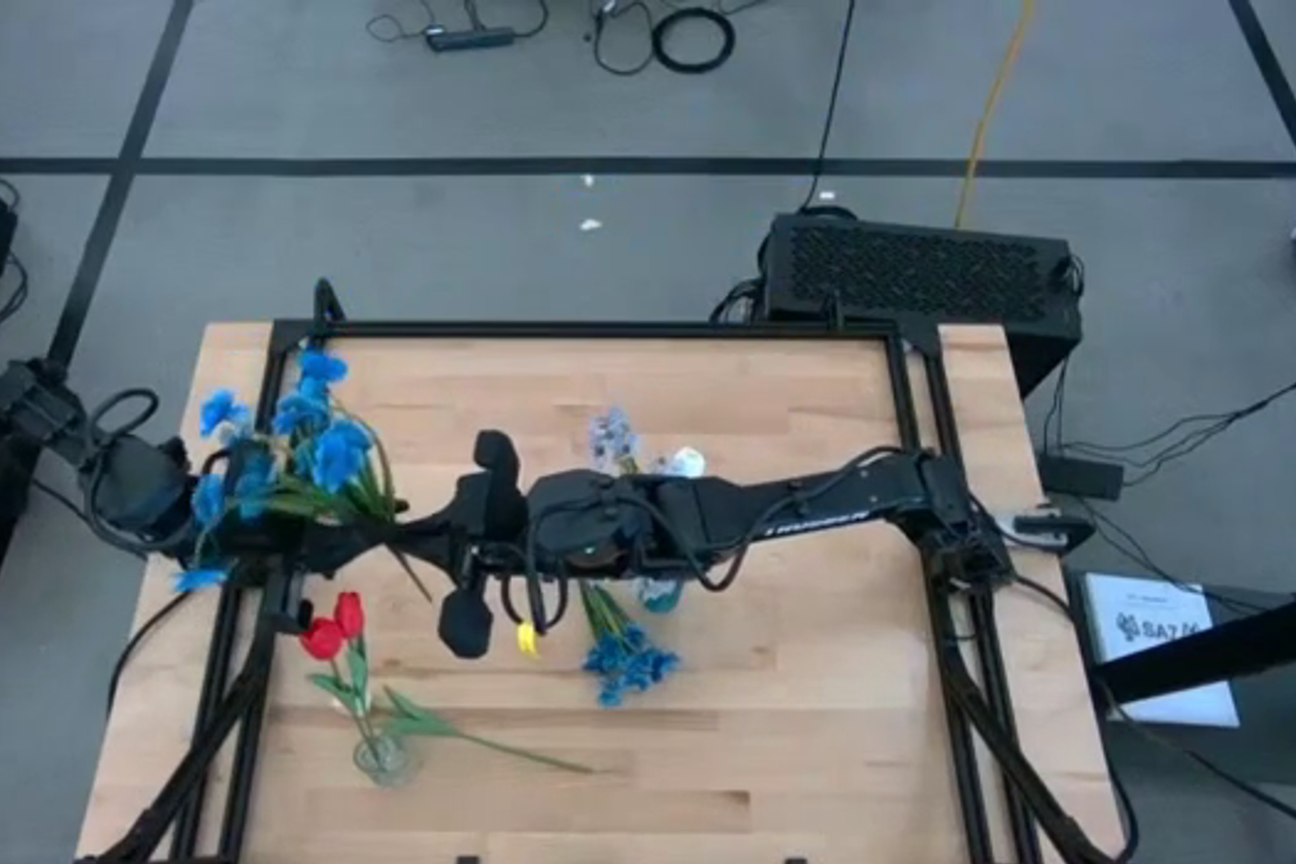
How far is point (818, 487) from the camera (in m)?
0.63
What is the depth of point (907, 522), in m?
0.66
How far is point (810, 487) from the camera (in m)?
0.63
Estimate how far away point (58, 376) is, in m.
0.79
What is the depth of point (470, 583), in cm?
62.0
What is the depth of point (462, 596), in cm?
59.6
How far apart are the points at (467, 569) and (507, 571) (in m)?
0.03
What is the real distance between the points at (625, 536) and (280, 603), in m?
0.26
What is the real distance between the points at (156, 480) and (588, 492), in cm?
31.5
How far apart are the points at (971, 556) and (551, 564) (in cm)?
52.0
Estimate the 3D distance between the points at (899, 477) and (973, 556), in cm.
31.0
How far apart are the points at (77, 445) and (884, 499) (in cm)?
68.9
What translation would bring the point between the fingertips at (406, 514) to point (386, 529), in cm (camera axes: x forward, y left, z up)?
-1.2, 1.3, -1.1
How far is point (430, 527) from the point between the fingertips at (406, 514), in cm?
2.6
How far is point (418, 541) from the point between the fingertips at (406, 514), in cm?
2.6
